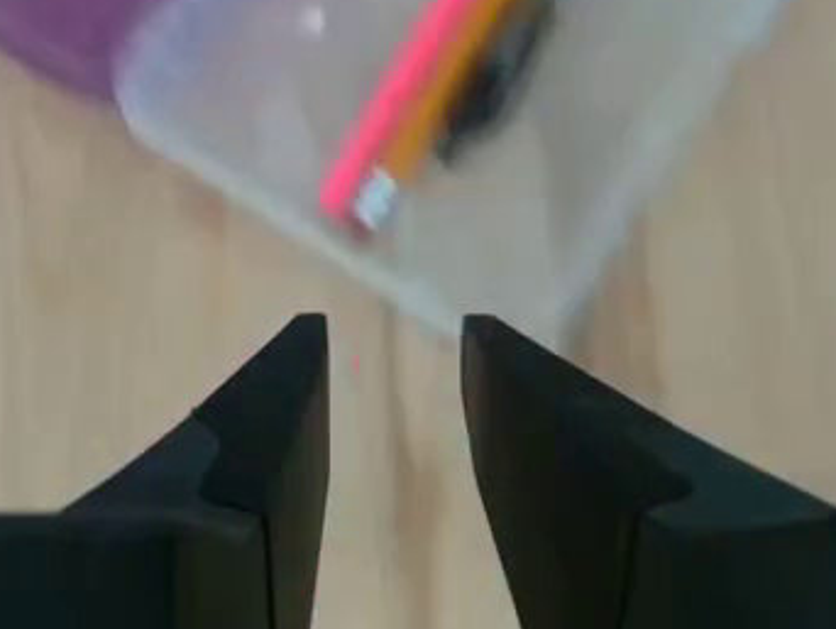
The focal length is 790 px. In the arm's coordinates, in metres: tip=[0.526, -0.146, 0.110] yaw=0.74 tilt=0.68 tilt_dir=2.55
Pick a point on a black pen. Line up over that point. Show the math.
Black pen: at (539, 1)
Spot straight below the gripper: (444, 407)
Error right in the image ≈ 0.032 m
Error up in the image ≈ 0.109 m
Image right, in the arm's axes = (cos(yaw), sin(yaw)) = (cos(0.74), sin(0.74)) = (0.738, 0.674)
Image up, in the arm's axes = (-sin(yaw), cos(yaw)) = (-0.674, 0.738)
Move = error right * image right + error up * image up = 0.032 * (0.738, 0.674) + 0.109 * (-0.674, 0.738) = (-0.050, 0.102) m
Goal = tip + move = (0.526, -0.146) + (-0.050, 0.102) = (0.476, -0.044) m
Distance to move = sqrt((-0.050)^2 + 0.102^2) = 0.114 m
Lined up already (within 0.02 m)? 0.114 >= 0.02, so no
